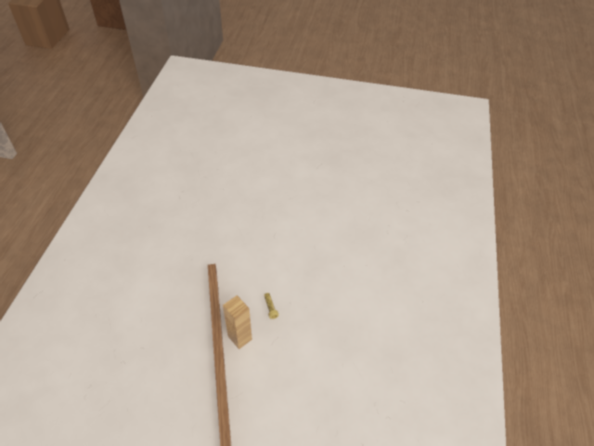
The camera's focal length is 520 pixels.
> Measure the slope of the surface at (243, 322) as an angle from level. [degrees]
90 degrees
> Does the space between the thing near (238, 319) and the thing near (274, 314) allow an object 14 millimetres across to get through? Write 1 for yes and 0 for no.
1
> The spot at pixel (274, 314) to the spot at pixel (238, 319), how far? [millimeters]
75 millimetres
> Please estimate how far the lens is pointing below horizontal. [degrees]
50 degrees
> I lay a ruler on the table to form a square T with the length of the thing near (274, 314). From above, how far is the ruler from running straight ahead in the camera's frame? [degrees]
72 degrees
